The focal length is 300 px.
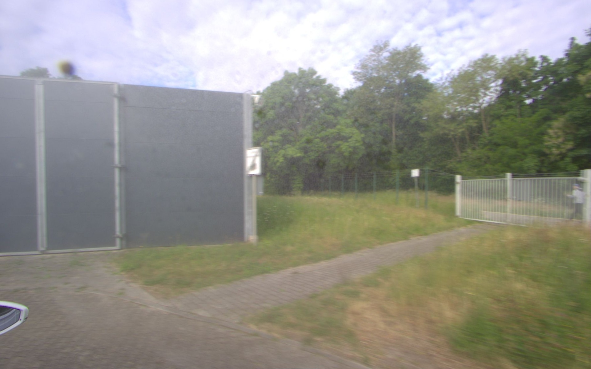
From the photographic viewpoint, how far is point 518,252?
17.6ft

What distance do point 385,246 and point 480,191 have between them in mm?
7812

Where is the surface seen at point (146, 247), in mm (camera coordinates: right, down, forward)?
(-3303, 1223, 6659)

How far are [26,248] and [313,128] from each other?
27.4 m

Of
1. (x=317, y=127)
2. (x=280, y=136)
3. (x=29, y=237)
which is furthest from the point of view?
(x=317, y=127)

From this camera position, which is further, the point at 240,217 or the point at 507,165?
the point at 507,165

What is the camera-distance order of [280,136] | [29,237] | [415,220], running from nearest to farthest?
[29,237]
[415,220]
[280,136]

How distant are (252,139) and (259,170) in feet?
4.48

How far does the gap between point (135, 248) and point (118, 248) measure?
351mm

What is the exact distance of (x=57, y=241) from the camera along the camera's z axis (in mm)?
6661

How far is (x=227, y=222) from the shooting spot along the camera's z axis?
7631 millimetres

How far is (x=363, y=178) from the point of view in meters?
55.5

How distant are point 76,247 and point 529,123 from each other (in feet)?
91.0

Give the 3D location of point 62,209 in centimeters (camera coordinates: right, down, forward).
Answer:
(-517, 42, 670)

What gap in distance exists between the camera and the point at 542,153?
21.5 m

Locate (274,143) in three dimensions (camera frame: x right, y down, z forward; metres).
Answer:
(-2.00, -4.19, 28.39)

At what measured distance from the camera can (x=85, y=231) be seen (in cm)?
678

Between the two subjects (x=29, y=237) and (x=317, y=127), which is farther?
(x=317, y=127)

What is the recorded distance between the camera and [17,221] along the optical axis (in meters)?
6.44

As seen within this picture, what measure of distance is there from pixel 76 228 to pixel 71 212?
14.3 inches

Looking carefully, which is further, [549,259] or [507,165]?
[507,165]

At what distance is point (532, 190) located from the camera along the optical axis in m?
10.8

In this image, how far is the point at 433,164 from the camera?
31499mm
